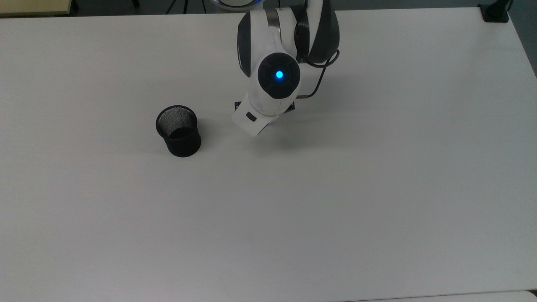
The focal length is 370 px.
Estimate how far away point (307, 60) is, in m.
0.67
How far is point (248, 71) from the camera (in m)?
0.64
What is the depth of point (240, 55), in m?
0.64
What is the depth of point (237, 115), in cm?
73.0
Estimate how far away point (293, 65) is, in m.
0.59
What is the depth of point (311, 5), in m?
0.64
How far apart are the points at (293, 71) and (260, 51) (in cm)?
6.3
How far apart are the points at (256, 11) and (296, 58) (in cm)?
10.7
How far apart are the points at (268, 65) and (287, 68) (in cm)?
3.0
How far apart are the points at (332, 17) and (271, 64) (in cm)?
14.9
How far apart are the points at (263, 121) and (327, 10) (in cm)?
23.1
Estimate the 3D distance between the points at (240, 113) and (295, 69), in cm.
17.5
